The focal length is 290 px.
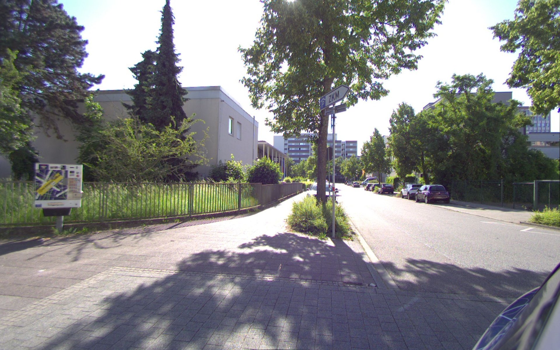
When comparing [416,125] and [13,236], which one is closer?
[13,236]

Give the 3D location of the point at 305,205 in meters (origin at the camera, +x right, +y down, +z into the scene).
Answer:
(0.90, 0.99, 8.84)

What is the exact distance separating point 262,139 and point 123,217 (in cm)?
3605

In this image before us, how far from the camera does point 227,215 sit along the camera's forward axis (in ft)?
35.3

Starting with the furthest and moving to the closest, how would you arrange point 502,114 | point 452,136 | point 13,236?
point 452,136
point 502,114
point 13,236

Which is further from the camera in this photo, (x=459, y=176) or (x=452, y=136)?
(x=452, y=136)

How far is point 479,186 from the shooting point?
2752 centimetres

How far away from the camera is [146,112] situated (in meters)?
18.6

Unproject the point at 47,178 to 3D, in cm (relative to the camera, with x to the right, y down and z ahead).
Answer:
(-547, 15, 690)

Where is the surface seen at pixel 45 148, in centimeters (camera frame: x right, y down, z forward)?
(-1952, -186, 2443)

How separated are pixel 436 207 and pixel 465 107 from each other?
15.7 metres

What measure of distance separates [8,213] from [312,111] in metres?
10.5

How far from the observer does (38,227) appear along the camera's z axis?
7113mm

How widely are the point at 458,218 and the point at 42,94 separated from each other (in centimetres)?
2622

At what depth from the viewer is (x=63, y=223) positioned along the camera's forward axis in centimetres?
767

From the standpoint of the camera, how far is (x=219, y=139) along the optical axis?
21991 mm

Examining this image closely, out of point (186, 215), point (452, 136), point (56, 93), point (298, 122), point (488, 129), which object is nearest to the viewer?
point (186, 215)

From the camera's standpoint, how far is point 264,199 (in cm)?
1487

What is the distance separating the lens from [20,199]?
8440 millimetres

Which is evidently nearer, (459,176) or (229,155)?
(229,155)

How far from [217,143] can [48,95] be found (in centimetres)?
1219

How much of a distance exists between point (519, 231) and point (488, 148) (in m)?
23.0

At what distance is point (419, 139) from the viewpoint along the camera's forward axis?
35617 mm
